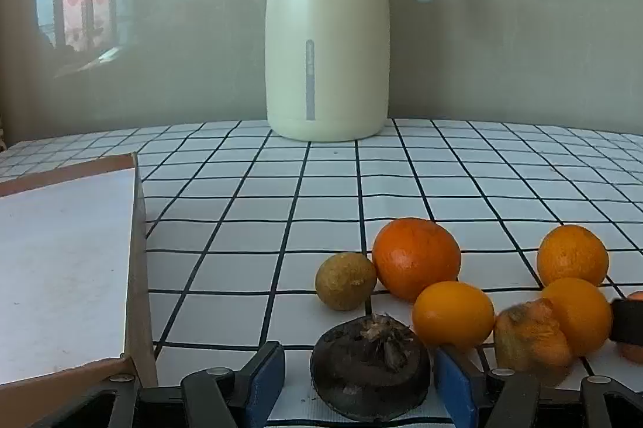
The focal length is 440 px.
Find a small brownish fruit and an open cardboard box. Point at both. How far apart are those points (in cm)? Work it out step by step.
Small brownish fruit: at (346, 281), depth ~ 19.4 cm
Open cardboard box: at (11, 265), depth ~ 21.9 cm
Difference across the image ~ 22.3 cm
Depth difference = 21.9 - 19.4 = 2.5 cm
Total distance = sqrt(difference across the image**2 + depth difference**2) = sqrt(22.3**2 + 2.5**2) = 22.4 cm
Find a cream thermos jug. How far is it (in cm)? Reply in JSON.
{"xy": [328, 20], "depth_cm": 37.4}
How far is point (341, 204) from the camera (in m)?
0.310
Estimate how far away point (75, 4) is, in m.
0.451
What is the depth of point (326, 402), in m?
0.148
